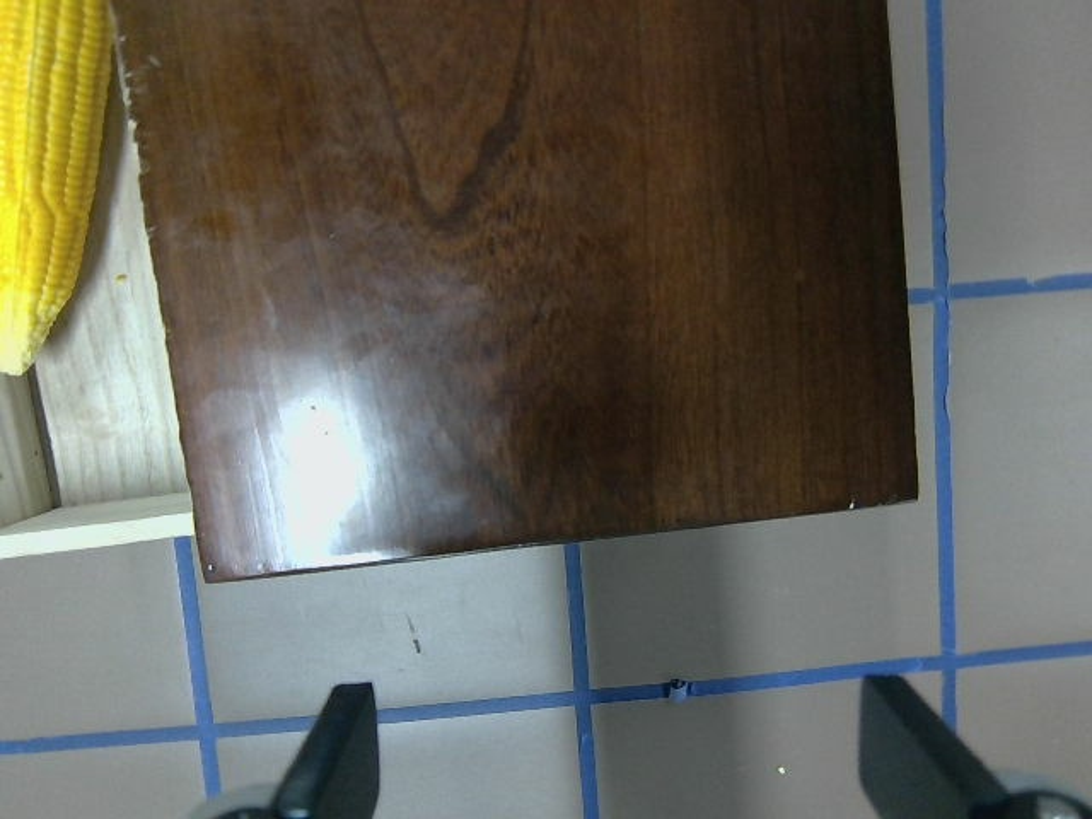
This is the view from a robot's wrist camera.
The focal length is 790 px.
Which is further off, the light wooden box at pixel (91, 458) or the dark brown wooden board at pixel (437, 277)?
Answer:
light wooden box
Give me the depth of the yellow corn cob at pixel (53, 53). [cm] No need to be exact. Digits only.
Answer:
41
